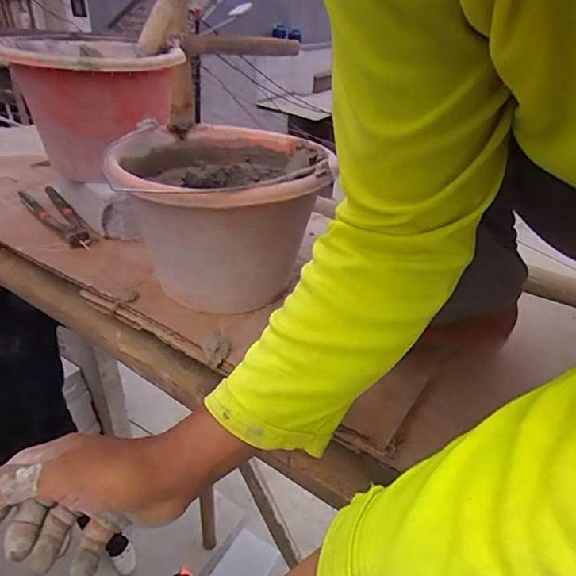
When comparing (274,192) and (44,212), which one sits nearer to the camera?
(274,192)

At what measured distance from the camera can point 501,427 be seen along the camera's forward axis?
20.5 cm

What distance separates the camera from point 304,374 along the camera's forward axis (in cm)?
29.2

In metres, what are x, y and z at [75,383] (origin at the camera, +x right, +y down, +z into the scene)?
(-1.133, 0.510, 2.396)

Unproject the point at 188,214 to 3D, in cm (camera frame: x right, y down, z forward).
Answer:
(-8.8, -6.5, 39.8)

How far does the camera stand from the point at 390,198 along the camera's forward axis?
0.257 meters

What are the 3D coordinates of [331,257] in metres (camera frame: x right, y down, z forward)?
(0.029, -0.021, 0.303)

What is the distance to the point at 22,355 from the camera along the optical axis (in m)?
1.627

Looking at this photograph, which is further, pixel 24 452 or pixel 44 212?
pixel 44 212

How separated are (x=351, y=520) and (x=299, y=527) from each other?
7.805 ft

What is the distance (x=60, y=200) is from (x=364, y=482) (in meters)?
0.606

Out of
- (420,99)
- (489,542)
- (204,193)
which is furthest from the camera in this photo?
(204,193)

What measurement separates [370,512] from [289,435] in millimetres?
95

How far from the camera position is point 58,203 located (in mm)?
703

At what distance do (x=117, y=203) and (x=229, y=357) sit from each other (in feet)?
0.925

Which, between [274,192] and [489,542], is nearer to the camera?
[489,542]

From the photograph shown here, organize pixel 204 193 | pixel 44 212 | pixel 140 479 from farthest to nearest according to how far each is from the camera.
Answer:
1. pixel 44 212
2. pixel 204 193
3. pixel 140 479

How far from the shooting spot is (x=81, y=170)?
0.601 metres

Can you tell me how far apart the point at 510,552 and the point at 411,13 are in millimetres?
225

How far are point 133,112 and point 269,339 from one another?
0.398m

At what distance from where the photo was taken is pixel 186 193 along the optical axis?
369 millimetres

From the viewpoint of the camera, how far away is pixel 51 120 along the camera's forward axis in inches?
21.73

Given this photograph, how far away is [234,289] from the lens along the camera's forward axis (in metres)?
0.474
